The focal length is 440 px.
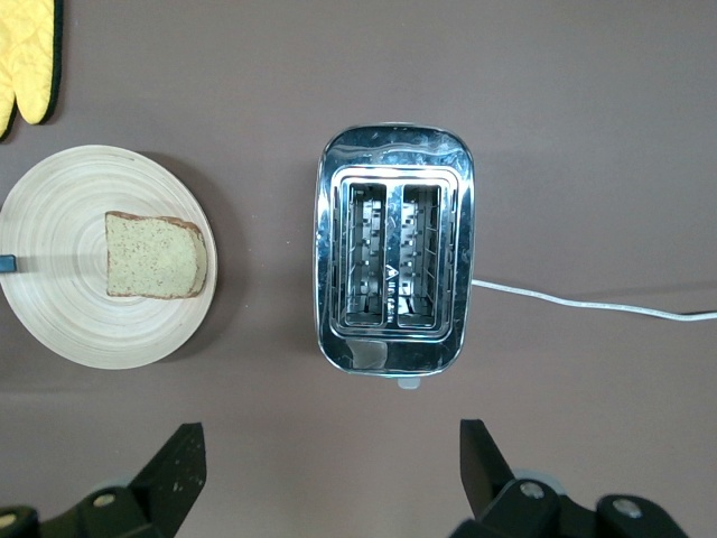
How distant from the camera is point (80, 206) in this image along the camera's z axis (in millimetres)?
593

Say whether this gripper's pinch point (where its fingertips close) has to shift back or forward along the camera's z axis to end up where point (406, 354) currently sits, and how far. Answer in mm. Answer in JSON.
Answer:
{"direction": "forward", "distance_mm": 276}

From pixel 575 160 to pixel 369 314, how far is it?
35.4cm

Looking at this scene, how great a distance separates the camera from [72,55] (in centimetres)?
58.5

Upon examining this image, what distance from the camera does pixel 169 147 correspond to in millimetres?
596

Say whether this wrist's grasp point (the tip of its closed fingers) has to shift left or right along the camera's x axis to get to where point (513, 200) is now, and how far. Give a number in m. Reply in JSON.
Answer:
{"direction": "right", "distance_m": 0.216}

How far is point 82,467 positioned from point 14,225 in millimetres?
376

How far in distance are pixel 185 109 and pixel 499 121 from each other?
42.3 cm

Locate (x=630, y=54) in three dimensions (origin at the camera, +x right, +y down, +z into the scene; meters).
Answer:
(0.347, -0.279, 0.554)

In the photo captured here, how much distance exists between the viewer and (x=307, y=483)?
2.129 ft

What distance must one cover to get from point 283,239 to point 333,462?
0.337 metres

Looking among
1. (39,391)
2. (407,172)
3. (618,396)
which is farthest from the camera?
(39,391)

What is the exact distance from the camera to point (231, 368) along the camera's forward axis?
2.076ft

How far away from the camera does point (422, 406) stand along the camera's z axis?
62.6 centimetres

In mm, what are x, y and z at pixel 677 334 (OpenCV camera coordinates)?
(439, 89, 596)

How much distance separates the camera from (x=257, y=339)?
0.625m

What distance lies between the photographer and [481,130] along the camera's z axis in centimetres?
57.3

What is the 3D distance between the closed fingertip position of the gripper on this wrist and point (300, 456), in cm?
53.3

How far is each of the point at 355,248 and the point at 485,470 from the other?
0.356 meters

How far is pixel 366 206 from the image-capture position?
1.453ft

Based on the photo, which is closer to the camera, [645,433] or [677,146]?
[677,146]

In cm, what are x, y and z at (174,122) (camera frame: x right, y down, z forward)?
(-25.6, -20.3, 59.1)

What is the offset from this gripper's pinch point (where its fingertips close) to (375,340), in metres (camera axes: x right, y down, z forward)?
(0.026, 0.010, 0.276)

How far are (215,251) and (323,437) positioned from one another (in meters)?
0.311

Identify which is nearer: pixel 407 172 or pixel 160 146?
pixel 407 172

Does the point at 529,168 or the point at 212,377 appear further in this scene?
the point at 212,377

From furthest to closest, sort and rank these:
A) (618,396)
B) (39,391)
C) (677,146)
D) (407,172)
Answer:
(39,391)
(618,396)
(677,146)
(407,172)
